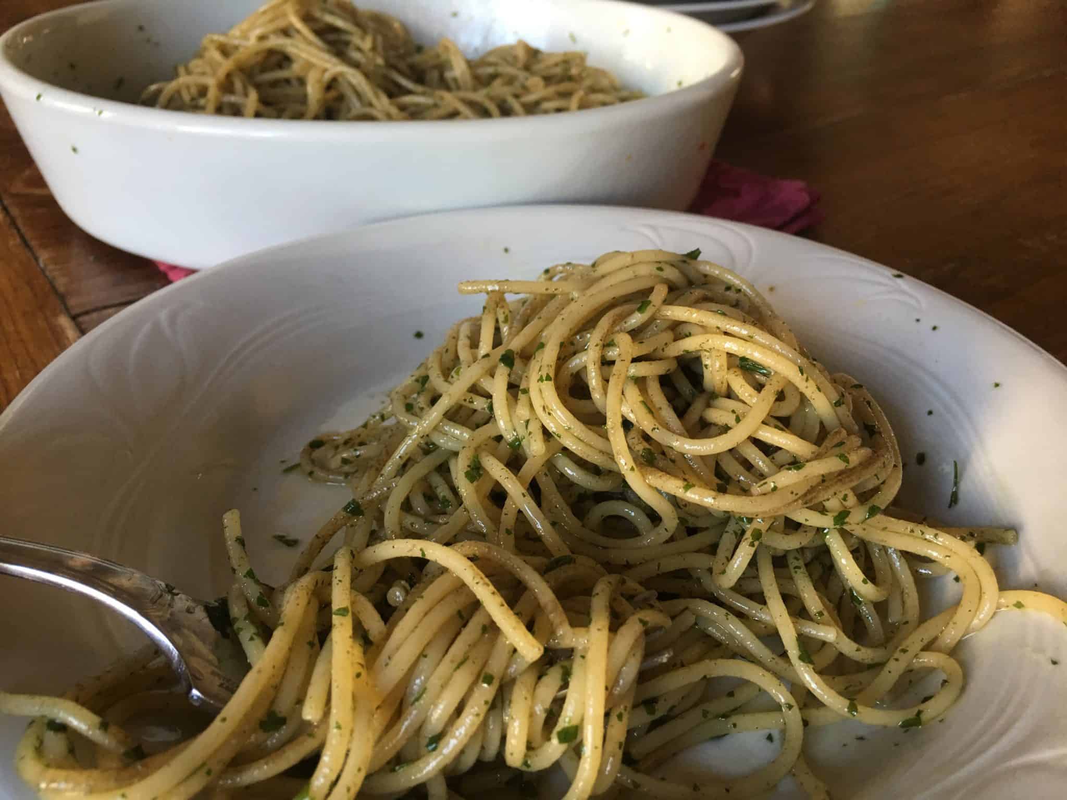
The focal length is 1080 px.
If I'm looking through this camera, how far away is the spot at pixel (944, 416)? Tell me briefly.
Answer: Looks like 11.6 inches.
Measure how far the spot at pixel (608, 659) and the pink cloth napkin at (721, 204) are from each other. Tell me briefly.
Answer: Somewhere around 8.7 inches.
What's the camera's distance to the pink cloth napkin at (721, 204)? Tell me briefly.
Answer: It's 16.2 inches away.
Guess how far the spot at pixel (186, 99) is from the lens. Tell me briefly.
Answer: 16.8 inches from the camera.
